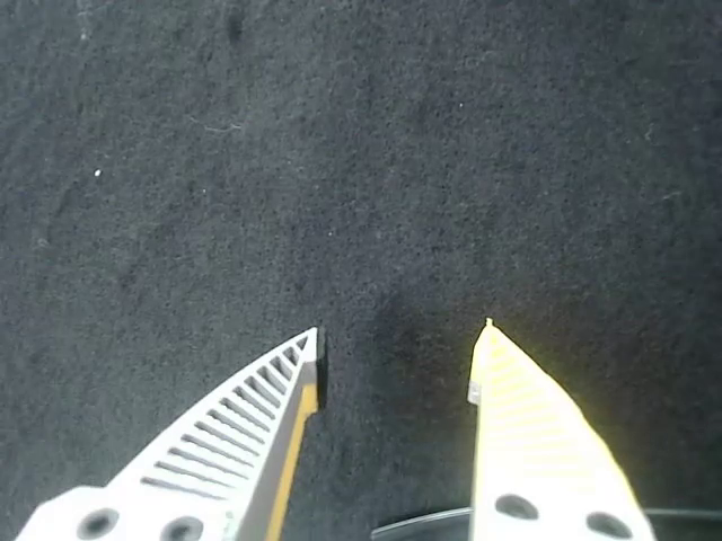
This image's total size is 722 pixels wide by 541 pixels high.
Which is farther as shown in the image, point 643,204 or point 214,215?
point 214,215

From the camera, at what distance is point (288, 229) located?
147mm

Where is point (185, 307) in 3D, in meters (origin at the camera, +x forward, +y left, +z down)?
(0.155, 0.049, 0.013)

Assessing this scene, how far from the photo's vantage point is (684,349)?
0.400ft

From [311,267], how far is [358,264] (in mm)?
13

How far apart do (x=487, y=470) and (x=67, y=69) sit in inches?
6.84

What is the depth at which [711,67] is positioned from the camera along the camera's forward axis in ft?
0.405

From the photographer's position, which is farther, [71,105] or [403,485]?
[71,105]

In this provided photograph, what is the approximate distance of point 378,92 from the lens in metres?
0.143

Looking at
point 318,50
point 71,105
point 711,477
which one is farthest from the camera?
point 71,105

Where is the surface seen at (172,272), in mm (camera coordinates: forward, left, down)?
(157, 54, 2)

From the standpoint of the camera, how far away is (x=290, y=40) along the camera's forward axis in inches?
5.90

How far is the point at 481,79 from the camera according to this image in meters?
0.136

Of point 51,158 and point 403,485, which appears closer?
point 403,485

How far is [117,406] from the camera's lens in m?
0.159

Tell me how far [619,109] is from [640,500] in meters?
0.095

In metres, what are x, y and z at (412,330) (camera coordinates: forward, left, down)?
(0.138, -0.017, 0.018)

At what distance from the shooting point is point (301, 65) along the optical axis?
14.9cm

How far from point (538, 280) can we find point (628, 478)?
52 millimetres

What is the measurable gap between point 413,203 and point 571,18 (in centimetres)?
6.1

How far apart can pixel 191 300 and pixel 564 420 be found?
10.9 cm

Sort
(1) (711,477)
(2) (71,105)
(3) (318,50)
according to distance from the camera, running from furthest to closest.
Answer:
1. (2) (71,105)
2. (3) (318,50)
3. (1) (711,477)

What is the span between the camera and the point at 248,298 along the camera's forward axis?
0.491 ft
